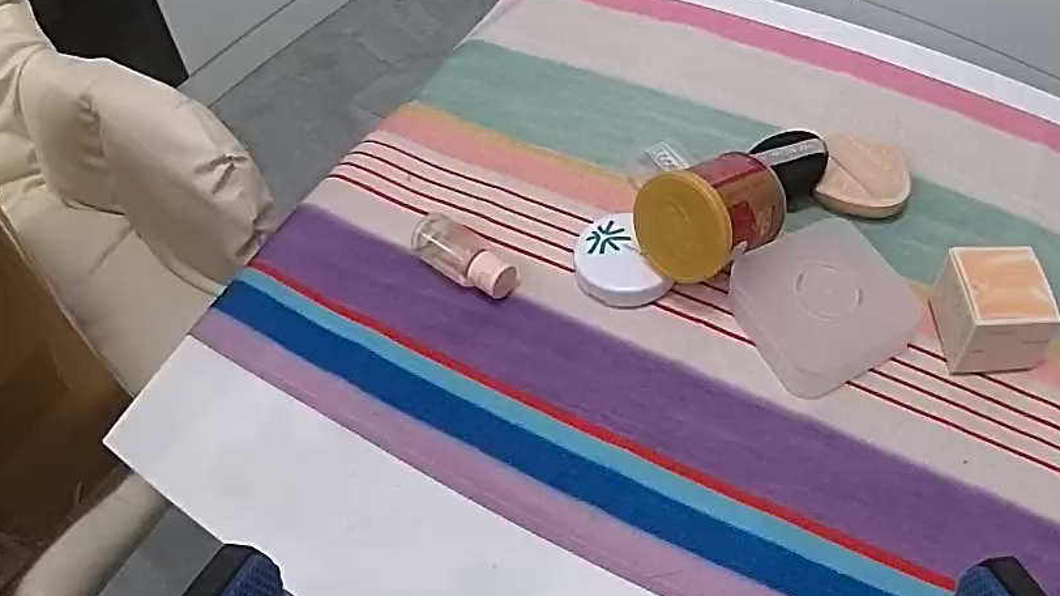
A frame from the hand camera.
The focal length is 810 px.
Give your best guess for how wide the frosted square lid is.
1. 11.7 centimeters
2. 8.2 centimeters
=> 2
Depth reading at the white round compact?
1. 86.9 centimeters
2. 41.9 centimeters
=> 2
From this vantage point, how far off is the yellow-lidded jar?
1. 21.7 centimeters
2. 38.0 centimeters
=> 2
